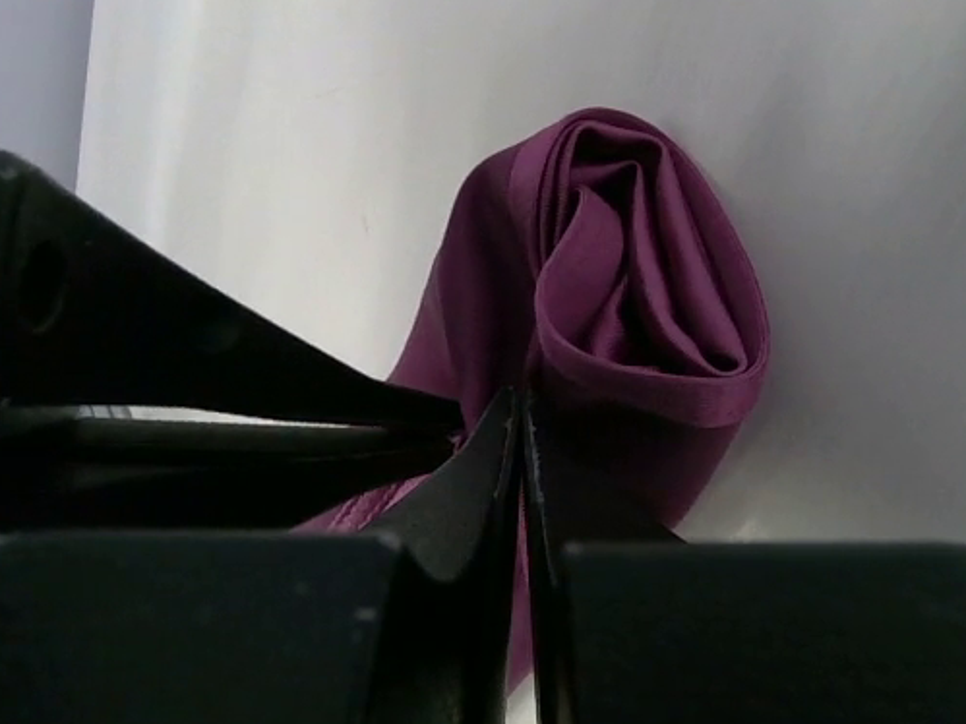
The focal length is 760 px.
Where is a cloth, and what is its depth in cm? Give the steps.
Pixel: (591, 285)
Edge pixels: (449, 221), (763, 376)
Span in the image = √((763 - 449)² + (376 - 221)²) = 350 px
True span ≈ 6.8 cm
Distance from the camera = focal length × true span / span in the image = 760 × 6.8 / 350 = 14.8 cm
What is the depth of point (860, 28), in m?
0.123
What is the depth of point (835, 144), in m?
0.126
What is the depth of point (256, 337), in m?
0.107
